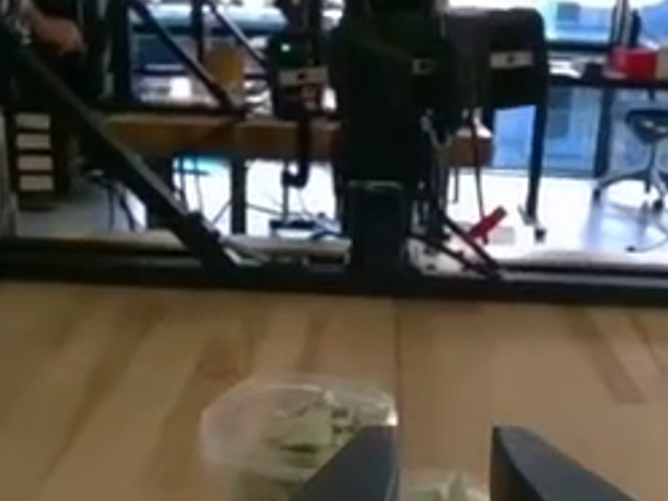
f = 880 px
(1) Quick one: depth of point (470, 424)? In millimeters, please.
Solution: 531 mm
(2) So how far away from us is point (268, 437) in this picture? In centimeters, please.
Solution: 39.3 cm
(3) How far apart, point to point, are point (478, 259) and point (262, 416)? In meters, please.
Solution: 0.398 m
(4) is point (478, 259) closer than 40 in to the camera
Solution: yes
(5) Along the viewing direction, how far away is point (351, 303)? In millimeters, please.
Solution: 757 mm
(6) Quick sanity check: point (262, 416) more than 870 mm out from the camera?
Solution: no
